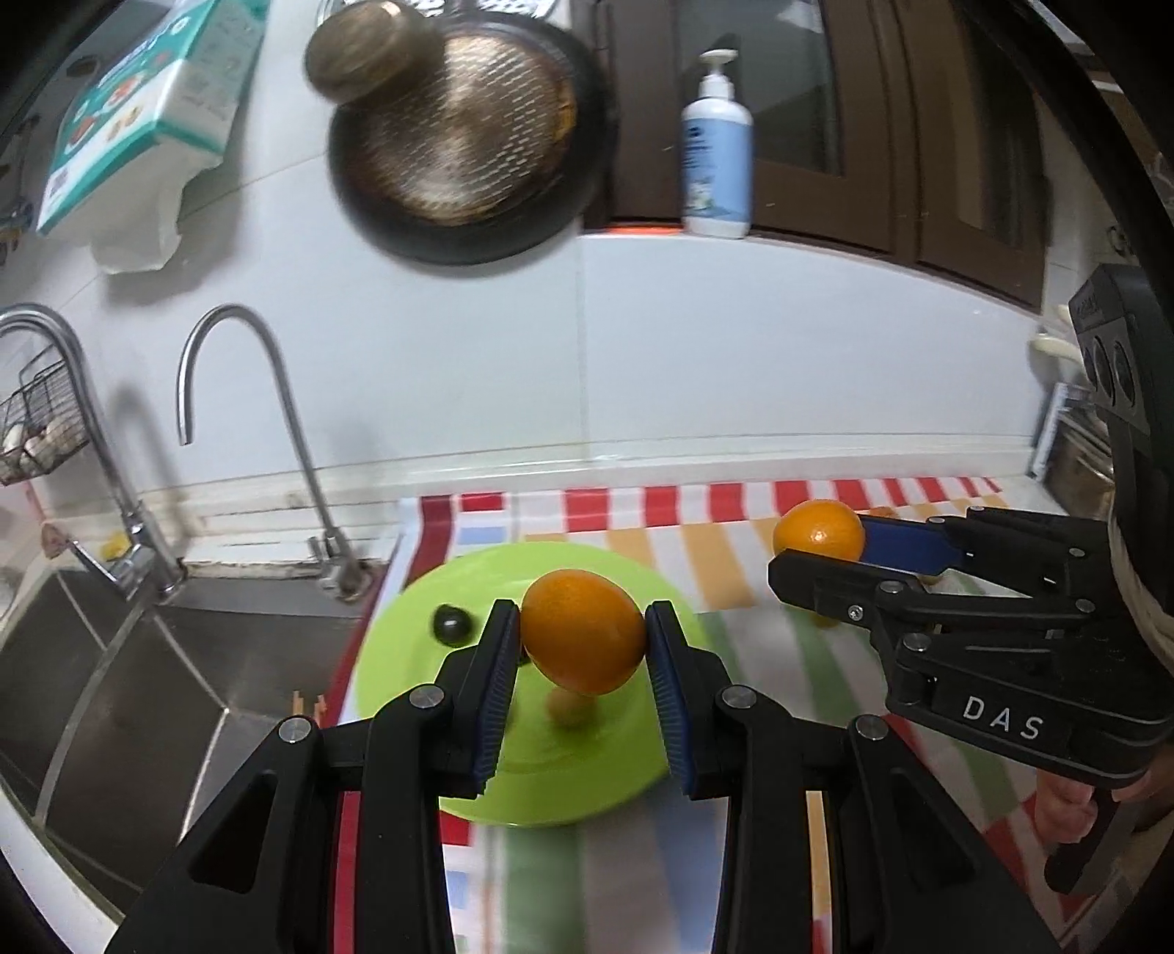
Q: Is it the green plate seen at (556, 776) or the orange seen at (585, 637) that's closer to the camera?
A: orange
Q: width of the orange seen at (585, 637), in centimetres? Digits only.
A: 3.5
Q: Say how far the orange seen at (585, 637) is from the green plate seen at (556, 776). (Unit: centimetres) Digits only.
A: 14.4
